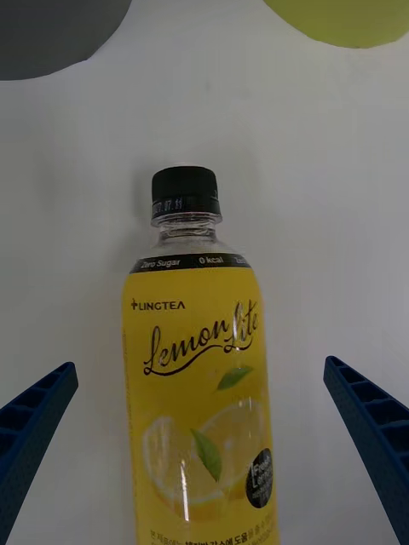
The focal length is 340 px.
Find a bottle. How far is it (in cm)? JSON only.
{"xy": [193, 337], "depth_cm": 12.2}
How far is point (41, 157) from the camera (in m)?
0.172
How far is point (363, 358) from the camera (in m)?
0.202
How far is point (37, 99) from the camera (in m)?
0.173
